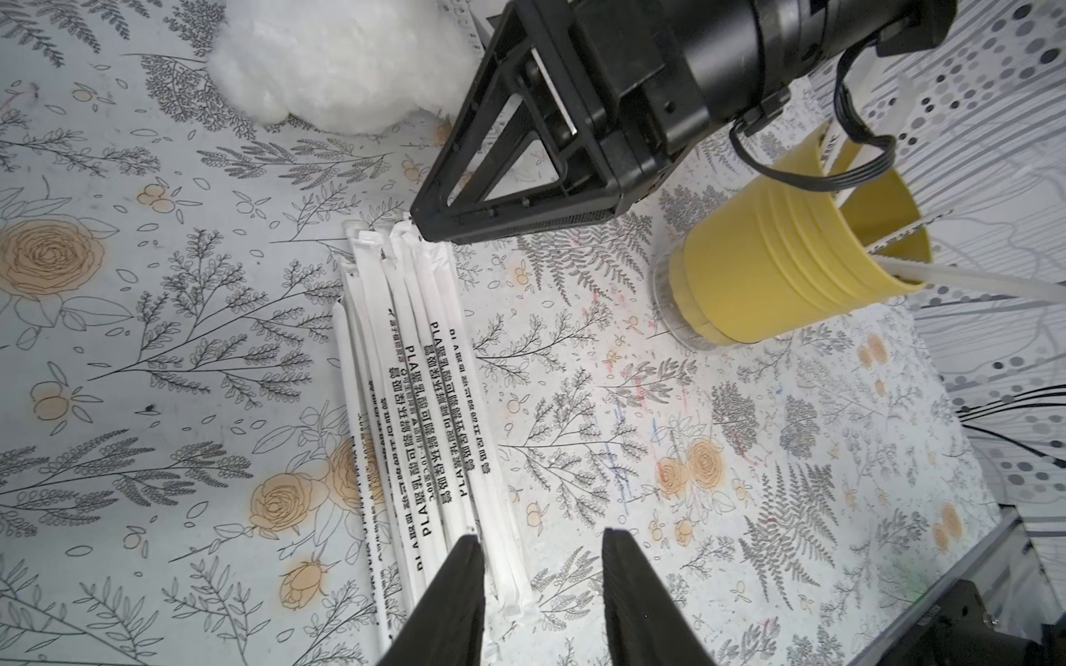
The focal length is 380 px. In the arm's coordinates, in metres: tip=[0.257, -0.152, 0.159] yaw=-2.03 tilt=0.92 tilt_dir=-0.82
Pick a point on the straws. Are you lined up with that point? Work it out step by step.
Straws: pixel (415, 403)
Where the gripper would land if lowered straight down: (438, 516)
Offset right in the picture: about -0.020 m
Offset up in the picture: about 0.058 m
Picture right, in the arm's axes = (cos(yaw), sin(yaw)) = (cos(-2.03), sin(-2.03)) = (-0.443, -0.896)
Picture up, in the arm's axes = (-sin(yaw), cos(yaw)) = (0.896, -0.443)
Move = offset right * picture right + offset up * picture up = -0.020 * (-0.443, -0.896) + 0.058 * (0.896, -0.443) = (0.061, -0.008) m
New position = tip + move = (0.257, -0.152) + (0.061, -0.008) = (0.318, -0.160) m
Length of the move = sqrt(0.061^2 + (-0.008)^2) = 0.062 m
Lined up (within 0.02 m)? 0.062 >= 0.02, so no
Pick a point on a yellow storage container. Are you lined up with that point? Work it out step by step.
Yellow storage container: pixel (768, 277)
Where the gripper would land if lowered straight down: (438, 516)
Offset right in the picture: about 0.184 m
Offset up in the picture: about 0.134 m
Picture right, in the arm's axes = (cos(yaw), sin(yaw)) = (cos(-2.03), sin(-2.03)) = (-0.443, -0.896)
Picture up, in the arm's axes = (-sin(yaw), cos(yaw)) = (0.896, -0.443)
Move = offset right * picture right + offset up * picture up = 0.184 * (-0.443, -0.896) + 0.134 * (0.896, -0.443) = (0.039, -0.224) m
New position = tip + move = (0.257, -0.152) + (0.039, -0.224) = (0.296, -0.376) m
Length of the move = sqrt(0.039^2 + (-0.224)^2) = 0.227 m
Lined up (within 0.02 m)? 0.227 >= 0.02, so no
